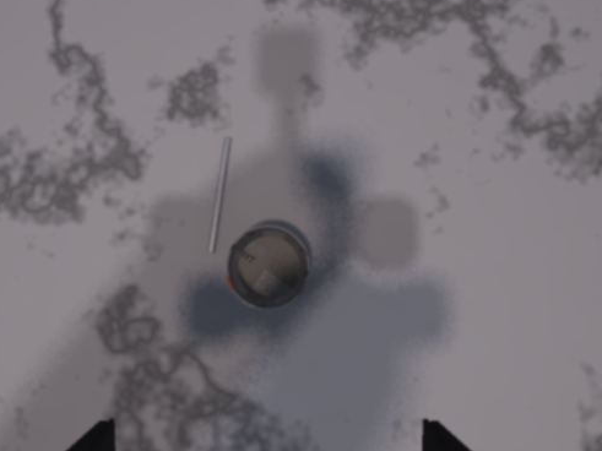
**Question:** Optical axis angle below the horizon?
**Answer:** 85 deg.

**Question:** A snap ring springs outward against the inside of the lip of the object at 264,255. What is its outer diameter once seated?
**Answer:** 1.7 inches.

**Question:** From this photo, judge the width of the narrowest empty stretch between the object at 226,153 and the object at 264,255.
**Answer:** 0.6 inches.

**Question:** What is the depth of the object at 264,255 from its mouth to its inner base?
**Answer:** 1.4 inches.

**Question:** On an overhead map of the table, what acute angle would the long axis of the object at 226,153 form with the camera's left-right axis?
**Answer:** 83 deg.

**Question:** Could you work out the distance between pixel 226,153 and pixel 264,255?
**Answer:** 2.6 inches.

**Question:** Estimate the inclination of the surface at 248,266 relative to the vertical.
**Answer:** 90 deg.

